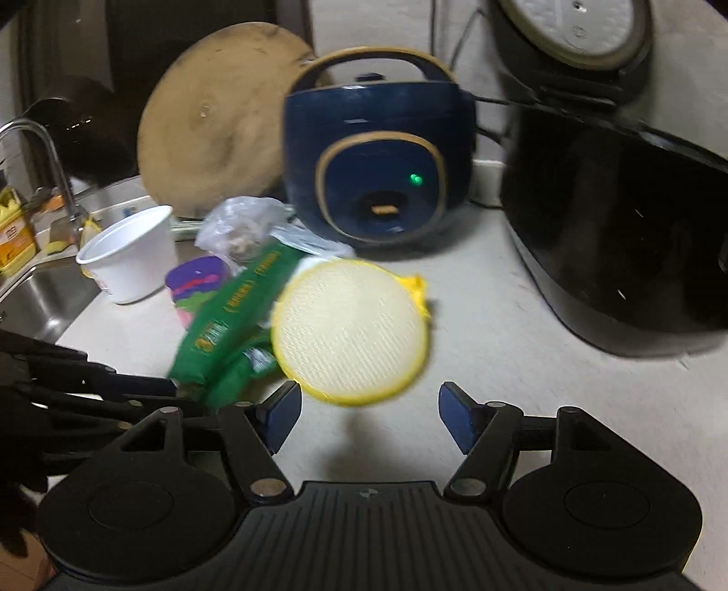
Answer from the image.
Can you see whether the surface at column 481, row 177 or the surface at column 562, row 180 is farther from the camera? surface at column 481, row 177
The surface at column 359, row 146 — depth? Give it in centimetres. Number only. 26.5
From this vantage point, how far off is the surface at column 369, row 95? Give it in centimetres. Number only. 24.9
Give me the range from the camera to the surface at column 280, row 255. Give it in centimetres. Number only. 34.3
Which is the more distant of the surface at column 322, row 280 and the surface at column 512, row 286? surface at column 512, row 286
